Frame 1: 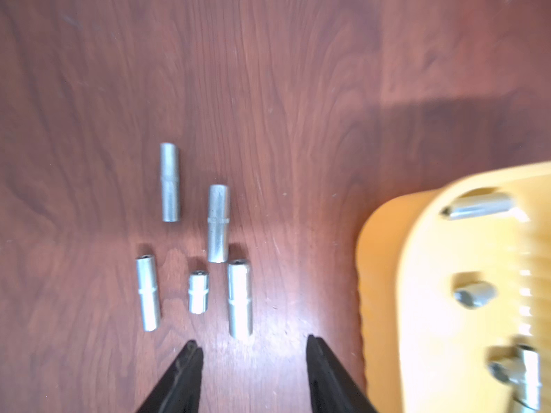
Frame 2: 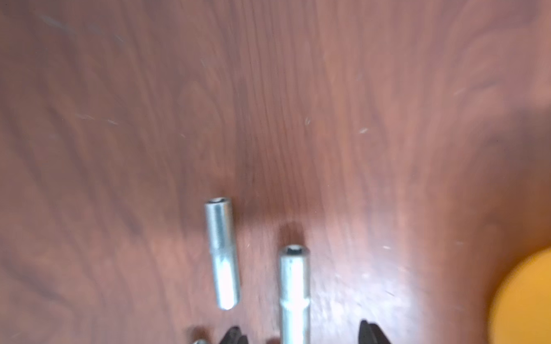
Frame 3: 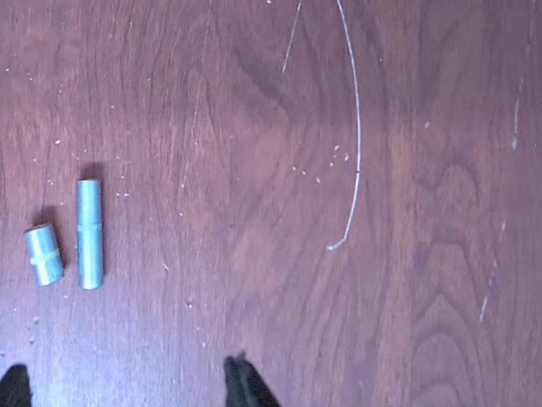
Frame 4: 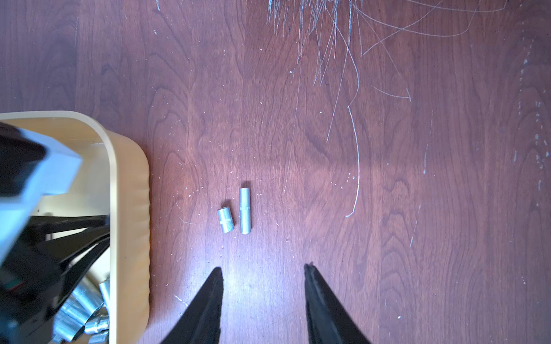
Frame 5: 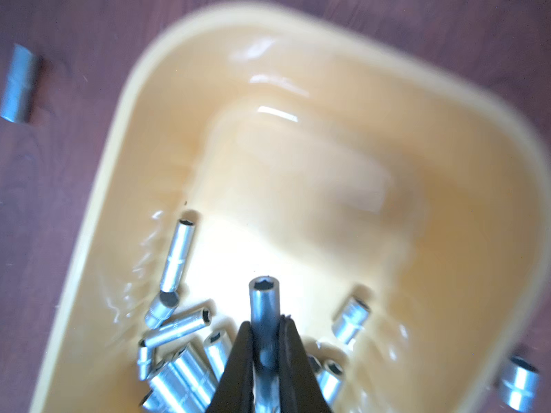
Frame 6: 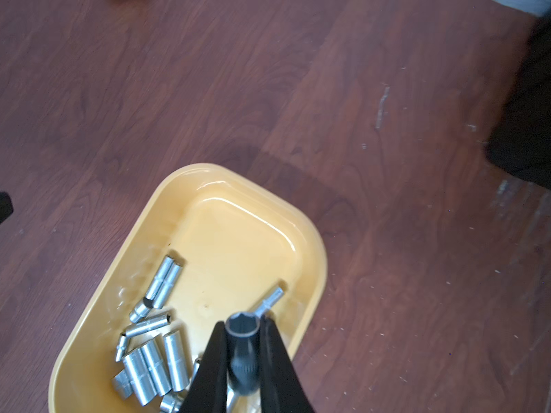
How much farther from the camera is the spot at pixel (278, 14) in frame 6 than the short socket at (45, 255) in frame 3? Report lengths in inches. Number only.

4.4

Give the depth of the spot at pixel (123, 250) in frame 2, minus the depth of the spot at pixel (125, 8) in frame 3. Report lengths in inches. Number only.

-2.3

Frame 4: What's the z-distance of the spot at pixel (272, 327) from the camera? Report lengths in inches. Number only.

8.3

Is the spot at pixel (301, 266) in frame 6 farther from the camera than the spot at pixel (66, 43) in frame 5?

yes

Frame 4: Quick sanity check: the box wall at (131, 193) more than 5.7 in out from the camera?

yes

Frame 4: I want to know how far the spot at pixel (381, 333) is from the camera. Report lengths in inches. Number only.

8.0

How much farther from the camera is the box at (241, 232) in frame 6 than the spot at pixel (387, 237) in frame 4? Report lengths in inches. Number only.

1.8

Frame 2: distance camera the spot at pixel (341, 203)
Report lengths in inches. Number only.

5.1

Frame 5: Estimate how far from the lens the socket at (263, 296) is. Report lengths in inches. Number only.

3.4

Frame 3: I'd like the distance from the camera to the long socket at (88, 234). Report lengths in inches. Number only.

7.8

